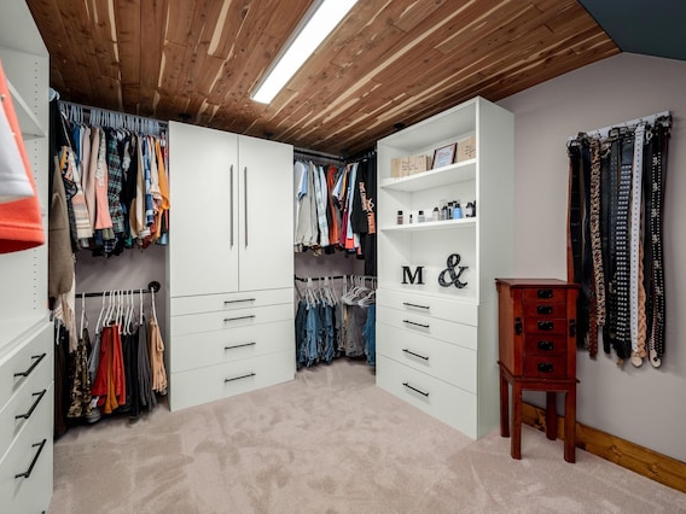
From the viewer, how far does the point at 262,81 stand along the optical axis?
2185 mm

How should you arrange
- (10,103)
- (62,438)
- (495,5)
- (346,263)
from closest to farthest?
1. (10,103)
2. (495,5)
3. (62,438)
4. (346,263)

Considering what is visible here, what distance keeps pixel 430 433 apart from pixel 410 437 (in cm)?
15

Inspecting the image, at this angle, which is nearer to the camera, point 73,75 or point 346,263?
point 73,75

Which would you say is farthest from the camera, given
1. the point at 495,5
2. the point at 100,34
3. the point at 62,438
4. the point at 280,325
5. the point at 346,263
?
the point at 346,263

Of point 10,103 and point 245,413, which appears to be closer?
point 10,103

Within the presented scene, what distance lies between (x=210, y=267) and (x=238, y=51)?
1.53m

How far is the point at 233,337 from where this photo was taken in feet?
9.03

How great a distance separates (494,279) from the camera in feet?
7.29

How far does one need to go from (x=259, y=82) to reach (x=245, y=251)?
128 cm

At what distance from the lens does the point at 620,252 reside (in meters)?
1.80

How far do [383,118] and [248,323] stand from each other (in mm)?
2116

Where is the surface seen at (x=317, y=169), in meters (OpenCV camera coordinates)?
(-0.25, -0.86, 3.26)

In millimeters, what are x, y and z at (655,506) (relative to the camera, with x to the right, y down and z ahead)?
(1479, 1180, 1525)

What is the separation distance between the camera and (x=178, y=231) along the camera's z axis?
2.52 metres

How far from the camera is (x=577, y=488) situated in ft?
5.41

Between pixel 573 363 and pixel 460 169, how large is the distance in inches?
55.0

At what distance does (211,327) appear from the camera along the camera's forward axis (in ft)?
8.70

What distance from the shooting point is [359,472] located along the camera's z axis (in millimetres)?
1787

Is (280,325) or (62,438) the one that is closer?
(62,438)

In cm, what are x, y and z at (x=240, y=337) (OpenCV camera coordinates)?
(-84, 67, 279)

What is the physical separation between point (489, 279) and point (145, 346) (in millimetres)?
2496

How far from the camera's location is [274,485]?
171 cm
